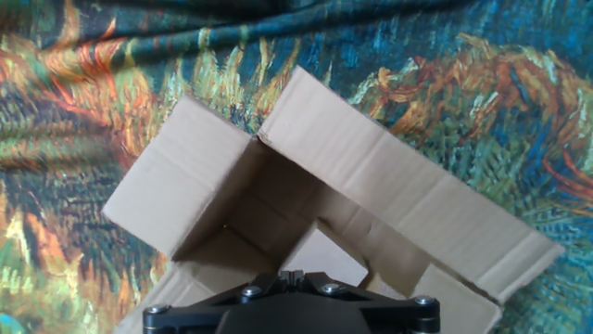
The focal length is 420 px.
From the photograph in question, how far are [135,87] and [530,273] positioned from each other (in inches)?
15.20

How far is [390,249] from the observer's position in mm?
417

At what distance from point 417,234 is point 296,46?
0.795ft

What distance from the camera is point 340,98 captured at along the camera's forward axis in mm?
264

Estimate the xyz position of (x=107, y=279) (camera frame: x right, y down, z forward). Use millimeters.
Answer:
(-199, 121, 439)

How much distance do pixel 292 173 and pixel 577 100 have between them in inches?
11.52

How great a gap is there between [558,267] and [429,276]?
0.227m

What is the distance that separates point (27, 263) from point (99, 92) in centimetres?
19.5

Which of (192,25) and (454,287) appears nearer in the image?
(454,287)

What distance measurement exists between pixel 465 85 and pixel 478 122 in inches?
1.55

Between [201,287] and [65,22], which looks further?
[65,22]

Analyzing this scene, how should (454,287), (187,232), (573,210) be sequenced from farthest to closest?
(573,210), (187,232), (454,287)

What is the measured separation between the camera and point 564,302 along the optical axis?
418mm

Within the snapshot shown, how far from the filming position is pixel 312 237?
37.0cm

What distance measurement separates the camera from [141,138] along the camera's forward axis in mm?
429

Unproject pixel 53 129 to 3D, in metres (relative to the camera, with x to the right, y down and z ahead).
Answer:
(-0.255, -0.035, 0.436)

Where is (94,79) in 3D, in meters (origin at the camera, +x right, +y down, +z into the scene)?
(-0.209, -0.086, 0.431)

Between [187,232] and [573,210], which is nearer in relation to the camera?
[187,232]

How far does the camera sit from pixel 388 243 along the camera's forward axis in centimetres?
41.7

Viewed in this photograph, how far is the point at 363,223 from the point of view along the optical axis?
0.419 meters

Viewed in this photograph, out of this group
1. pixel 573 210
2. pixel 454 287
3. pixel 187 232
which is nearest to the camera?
pixel 454 287

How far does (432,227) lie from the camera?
26.5 centimetres

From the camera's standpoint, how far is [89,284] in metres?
0.440
